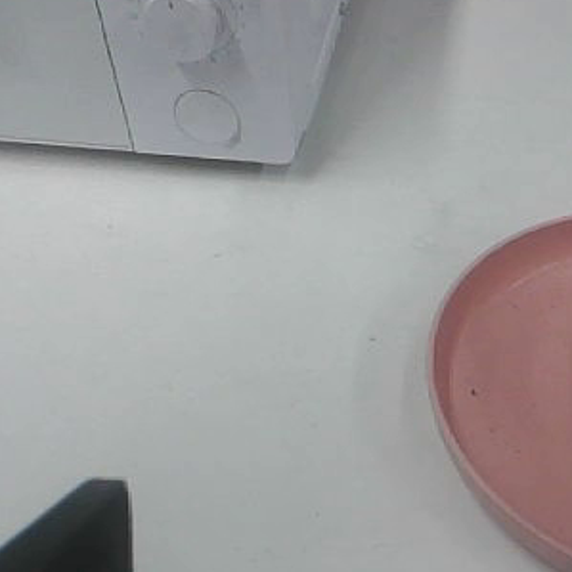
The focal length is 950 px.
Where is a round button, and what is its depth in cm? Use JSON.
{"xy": [205, 117], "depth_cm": 51.6}
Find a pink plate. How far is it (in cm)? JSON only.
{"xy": [528, 343], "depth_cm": 45.5}
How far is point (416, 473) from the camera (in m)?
0.41
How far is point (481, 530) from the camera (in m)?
0.39
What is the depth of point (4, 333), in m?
0.47
